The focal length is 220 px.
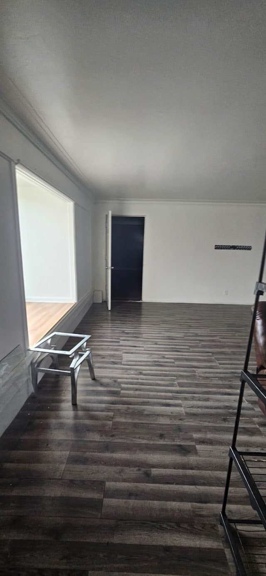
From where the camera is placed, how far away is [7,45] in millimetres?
1153

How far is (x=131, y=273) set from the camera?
570 cm

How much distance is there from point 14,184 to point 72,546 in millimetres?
2345

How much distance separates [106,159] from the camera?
2730 mm

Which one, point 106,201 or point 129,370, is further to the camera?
point 106,201

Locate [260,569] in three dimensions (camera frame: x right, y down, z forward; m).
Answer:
(0.58, 1.29, 1.02)

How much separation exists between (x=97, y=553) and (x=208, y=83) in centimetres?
263

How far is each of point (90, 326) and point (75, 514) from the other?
2757mm

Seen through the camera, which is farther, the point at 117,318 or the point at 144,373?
the point at 117,318

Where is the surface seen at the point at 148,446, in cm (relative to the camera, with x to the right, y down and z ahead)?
(11, 114, 161)

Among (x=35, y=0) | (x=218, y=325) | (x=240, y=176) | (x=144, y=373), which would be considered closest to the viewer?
(x=35, y=0)

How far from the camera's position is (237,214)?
5.19 meters

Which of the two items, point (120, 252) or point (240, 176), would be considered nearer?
point (240, 176)

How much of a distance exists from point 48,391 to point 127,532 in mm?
1351

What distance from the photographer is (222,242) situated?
532 centimetres

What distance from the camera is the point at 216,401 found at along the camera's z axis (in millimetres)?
2096

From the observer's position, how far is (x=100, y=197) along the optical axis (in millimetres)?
5078

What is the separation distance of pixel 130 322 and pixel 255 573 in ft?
10.6

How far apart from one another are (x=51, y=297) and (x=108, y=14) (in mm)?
3608

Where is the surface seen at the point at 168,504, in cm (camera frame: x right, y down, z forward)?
(20, 122, 125)

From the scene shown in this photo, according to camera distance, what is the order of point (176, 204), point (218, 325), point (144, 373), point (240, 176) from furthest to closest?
point (176, 204)
point (218, 325)
point (240, 176)
point (144, 373)

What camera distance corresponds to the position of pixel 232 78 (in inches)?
53.2

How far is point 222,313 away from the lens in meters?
4.84
